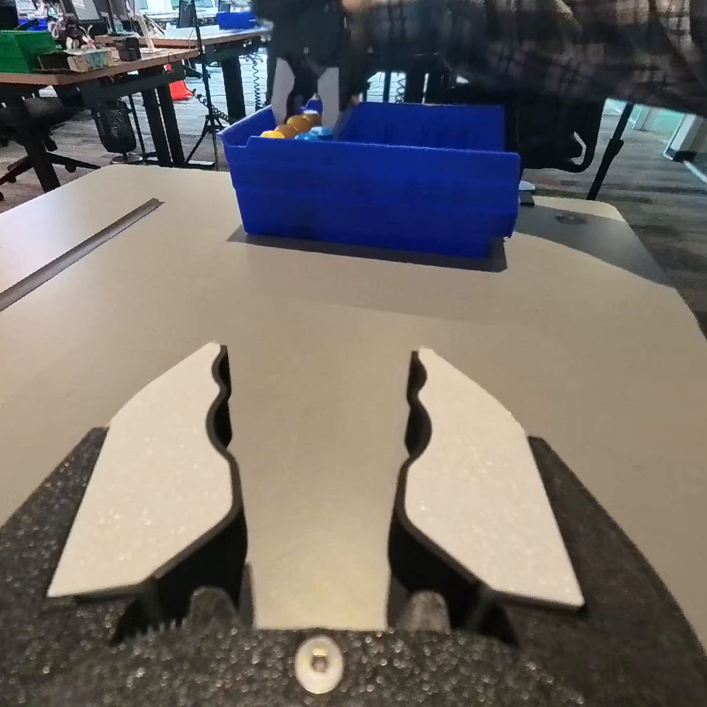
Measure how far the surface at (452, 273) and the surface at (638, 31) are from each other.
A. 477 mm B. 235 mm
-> B. 235 mm
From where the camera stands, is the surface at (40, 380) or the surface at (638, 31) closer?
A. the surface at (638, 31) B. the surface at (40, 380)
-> B. the surface at (40, 380)
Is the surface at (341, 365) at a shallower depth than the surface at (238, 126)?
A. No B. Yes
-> B. Yes
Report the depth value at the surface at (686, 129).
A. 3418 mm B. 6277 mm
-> A. 3418 mm
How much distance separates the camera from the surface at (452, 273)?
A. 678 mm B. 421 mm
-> B. 421 mm
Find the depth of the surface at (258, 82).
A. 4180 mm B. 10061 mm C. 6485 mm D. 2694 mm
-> A. 4180 mm
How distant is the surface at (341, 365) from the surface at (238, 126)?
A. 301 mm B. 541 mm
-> A. 301 mm
